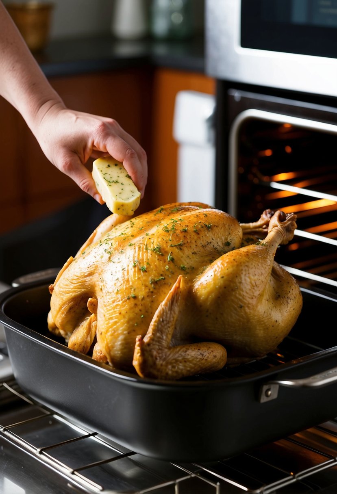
the metal handle near (x=36, y=276) → the butter with herb flecks near (x=116, y=186) length (metres): 0.2
real distance the point at (x=67, y=297) to the point at (x=252, y=89) (metres): 0.5
depth reading for the point at (x=268, y=47) (metres): 1.5
the metal handle near (x=36, y=276) distance from lens (metres): 1.4
the butter with herb flecks near (x=116, y=186) range from camera (metres): 1.2
the point at (x=252, y=89) camera range (metres): 1.6
the point at (x=67, y=297) depth from viewpoint (metres): 1.2
